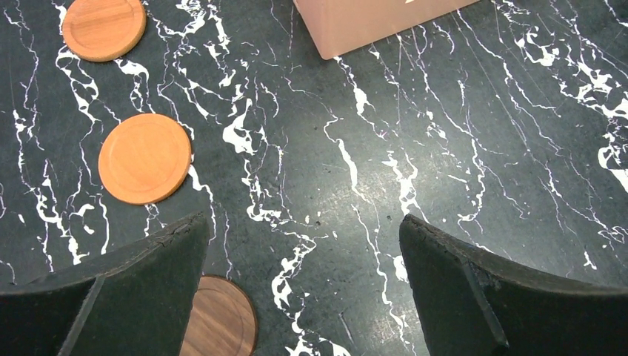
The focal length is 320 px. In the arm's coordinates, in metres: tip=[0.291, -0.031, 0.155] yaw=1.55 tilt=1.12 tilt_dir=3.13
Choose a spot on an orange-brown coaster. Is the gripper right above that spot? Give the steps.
Orange-brown coaster: pixel (144, 159)
Where the gripper would land: (309, 239)
Offset right in the picture ≈ -0.157 m
Offset up in the picture ≈ 0.075 m
Picture right, in the arm's axes = (cos(yaw), sin(yaw)) = (cos(1.55), sin(1.55)) = (0.021, 1.000)
Picture up, in the arm's axes = (-sin(yaw), cos(yaw)) = (-1.000, 0.021)
Move = offset right * picture right + offset up * picture up = -0.157 * (0.021, 1.000) + 0.075 * (-1.000, 0.021) = (-0.078, -0.155) m
Target = tip + move = (0.291, -0.031) + (-0.078, -0.155) = (0.213, -0.186) m
Length of the move = sqrt((-0.078)^2 + (-0.155)^2) = 0.174 m
Lined up (within 0.02 m)? 0.174 >= 0.02, so no
